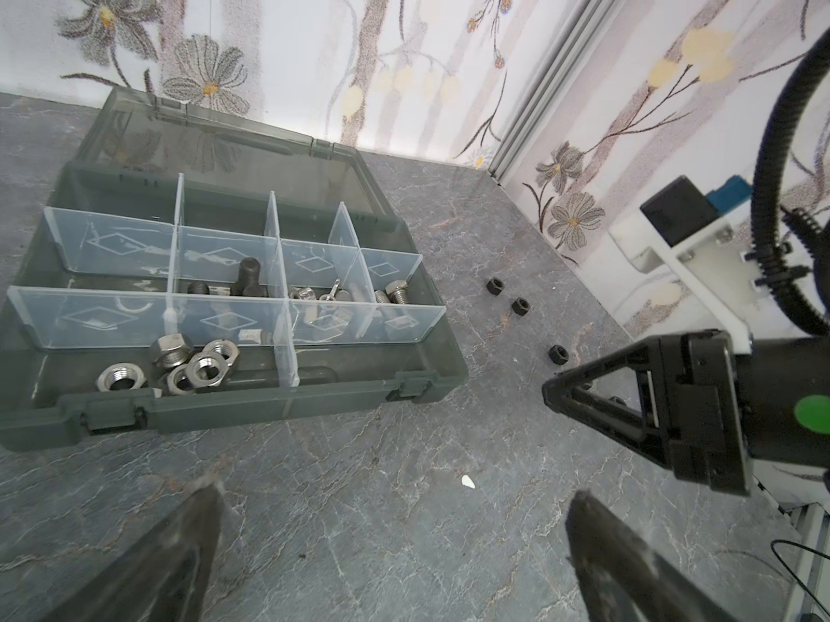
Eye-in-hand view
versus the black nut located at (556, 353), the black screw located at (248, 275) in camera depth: closer
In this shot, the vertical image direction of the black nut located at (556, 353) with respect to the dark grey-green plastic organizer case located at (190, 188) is down.
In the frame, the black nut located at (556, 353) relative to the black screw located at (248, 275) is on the right.
